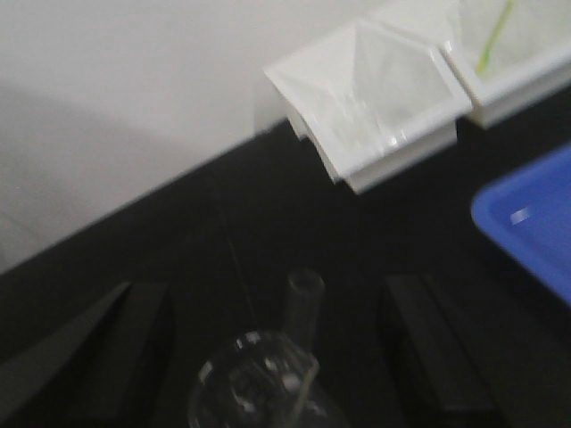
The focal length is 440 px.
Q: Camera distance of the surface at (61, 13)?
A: 22.0 inches.
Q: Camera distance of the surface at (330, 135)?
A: 18.1 inches.
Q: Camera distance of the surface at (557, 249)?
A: 14.1 inches.
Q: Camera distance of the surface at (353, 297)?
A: 16.1 inches.
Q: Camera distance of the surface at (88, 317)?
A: 3.7 inches.
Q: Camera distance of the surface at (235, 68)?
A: 25.6 inches.
